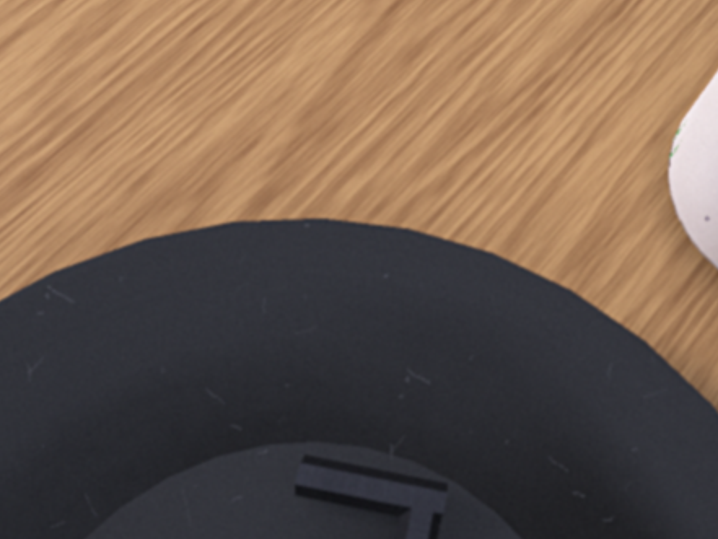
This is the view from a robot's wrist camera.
<question>3in: is the point at x=262, y=518 farther than that from the camera? Reply YES or NO.</question>
<answer>YES.</answer>
<question>dist the point at x=313, y=124 to the point at x=538, y=131?</question>
<answer>Roughly 2.4in.</answer>
<question>how far away is the point at x=98, y=266 from the camera in this shot</question>
<answer>Roughly 6.2in.</answer>
<question>What's the distance from my viewpoint to the point at x=313, y=245?</question>
<answer>Roughly 6.2in.</answer>
<question>What's the spatial distance between the point at x=98, y=266 and the point at x=313, y=245?</question>
<answer>Roughly 1.8in.</answer>
